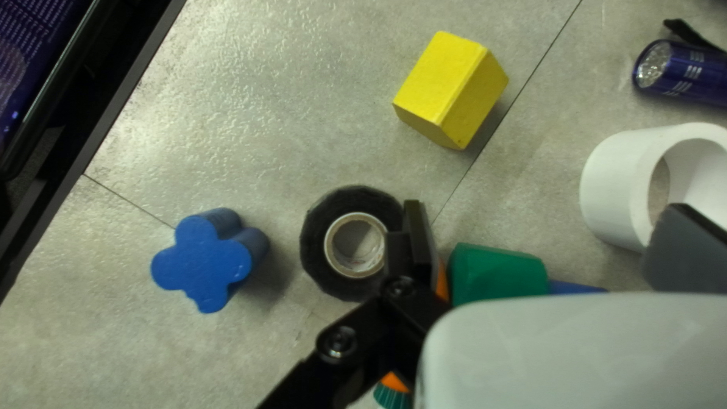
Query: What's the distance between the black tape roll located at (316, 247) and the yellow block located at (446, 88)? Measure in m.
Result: approx. 0.094 metres
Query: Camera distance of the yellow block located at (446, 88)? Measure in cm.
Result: approx. 18.0 centimetres
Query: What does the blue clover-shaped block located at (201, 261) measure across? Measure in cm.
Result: approx. 3.6 centimetres
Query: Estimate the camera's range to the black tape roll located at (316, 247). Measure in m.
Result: approx. 0.190 metres
